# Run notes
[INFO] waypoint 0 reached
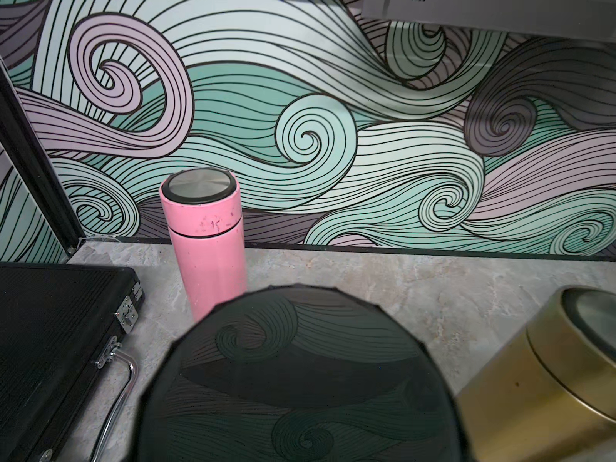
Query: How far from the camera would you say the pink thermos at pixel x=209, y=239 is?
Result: 20.9 centimetres.
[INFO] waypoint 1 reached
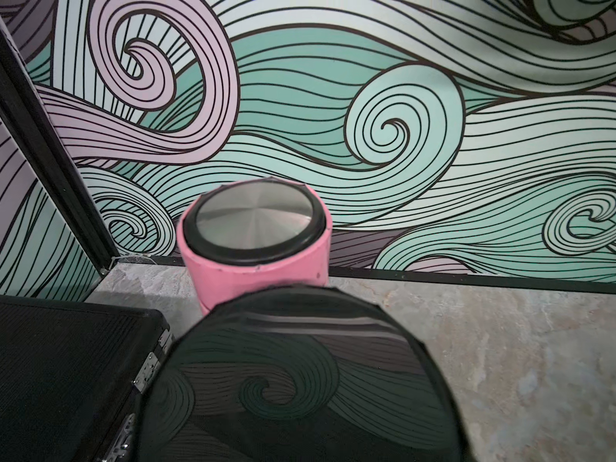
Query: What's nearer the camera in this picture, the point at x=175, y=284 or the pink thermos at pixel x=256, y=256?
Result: The pink thermos at pixel x=256, y=256.
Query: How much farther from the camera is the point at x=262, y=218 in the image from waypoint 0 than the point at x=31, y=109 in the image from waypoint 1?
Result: 20.6 centimetres.
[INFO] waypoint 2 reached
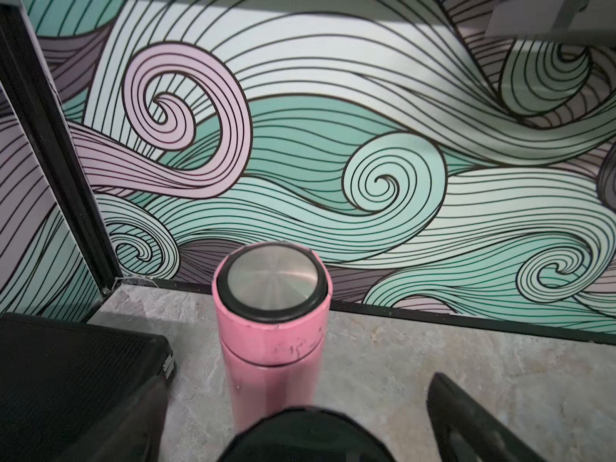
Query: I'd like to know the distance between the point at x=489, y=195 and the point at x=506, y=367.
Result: 21.9 centimetres.
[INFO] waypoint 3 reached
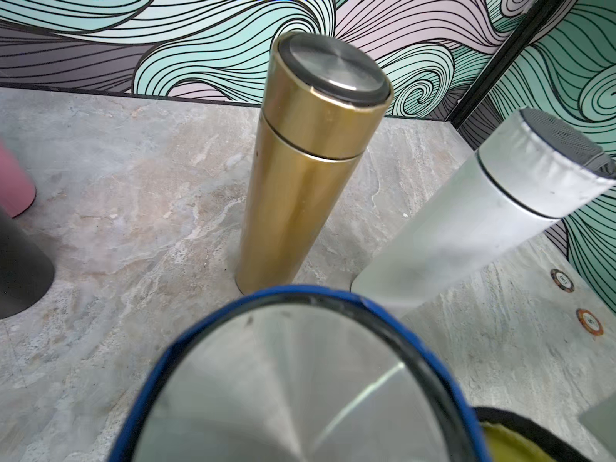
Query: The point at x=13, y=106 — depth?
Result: 32.0 centimetres.
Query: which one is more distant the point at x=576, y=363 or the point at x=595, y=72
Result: The point at x=595, y=72.
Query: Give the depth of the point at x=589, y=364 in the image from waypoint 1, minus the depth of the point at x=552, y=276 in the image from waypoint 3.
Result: -17.5 centimetres.
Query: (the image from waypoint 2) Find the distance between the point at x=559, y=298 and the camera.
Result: 42.4 centimetres.
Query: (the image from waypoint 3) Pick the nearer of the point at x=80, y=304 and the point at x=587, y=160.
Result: The point at x=587, y=160.
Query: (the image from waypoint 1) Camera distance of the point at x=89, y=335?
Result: 23.9 centimetres.
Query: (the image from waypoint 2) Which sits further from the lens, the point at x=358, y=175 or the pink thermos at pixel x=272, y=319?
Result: The point at x=358, y=175.
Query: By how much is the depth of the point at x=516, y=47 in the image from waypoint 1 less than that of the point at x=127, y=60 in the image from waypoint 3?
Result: 12.2 centimetres.
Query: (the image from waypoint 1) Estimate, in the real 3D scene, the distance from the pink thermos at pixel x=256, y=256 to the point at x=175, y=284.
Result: 34.1 centimetres.
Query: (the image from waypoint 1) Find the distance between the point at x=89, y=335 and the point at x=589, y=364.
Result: 52.3 centimetres.
